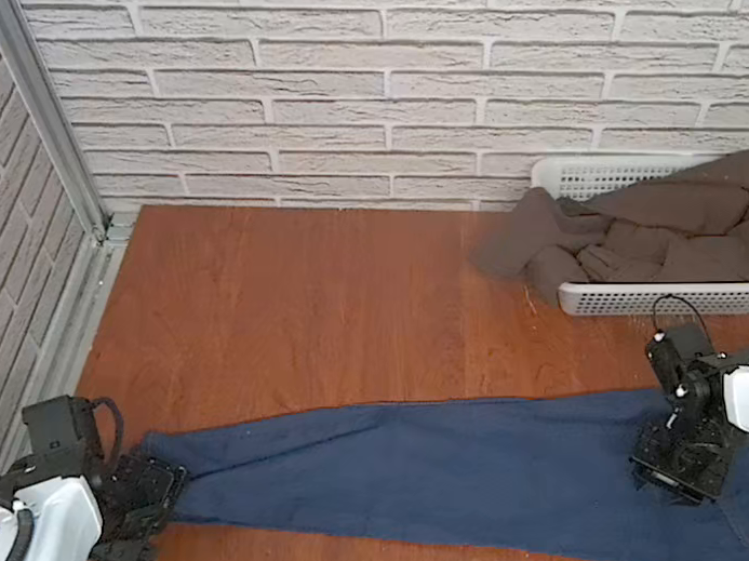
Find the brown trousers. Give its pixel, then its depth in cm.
(734, 213), 115.1 cm
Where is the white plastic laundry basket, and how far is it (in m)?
(572, 178), 1.203 m
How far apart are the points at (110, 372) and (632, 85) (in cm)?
82.3
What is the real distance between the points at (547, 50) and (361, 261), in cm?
41.0
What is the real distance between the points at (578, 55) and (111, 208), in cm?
76.8
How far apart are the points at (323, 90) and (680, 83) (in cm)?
50.4
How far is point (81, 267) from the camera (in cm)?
122.9
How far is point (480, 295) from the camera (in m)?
1.155
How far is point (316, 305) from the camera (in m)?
1.133
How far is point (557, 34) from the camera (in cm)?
104.1
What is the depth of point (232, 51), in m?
1.055
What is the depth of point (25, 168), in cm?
106.8
